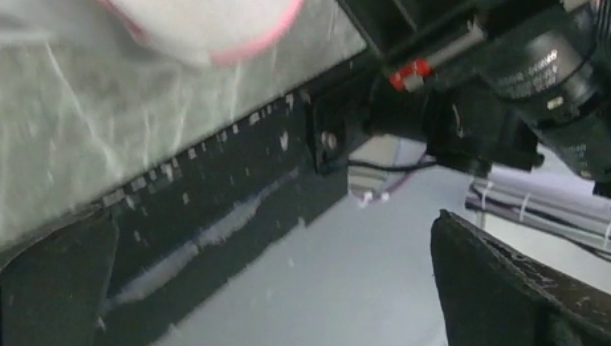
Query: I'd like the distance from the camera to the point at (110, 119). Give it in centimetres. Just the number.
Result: 31.3
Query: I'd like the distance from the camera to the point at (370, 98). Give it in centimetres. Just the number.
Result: 50.2
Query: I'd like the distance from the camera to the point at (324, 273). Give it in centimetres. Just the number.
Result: 54.1
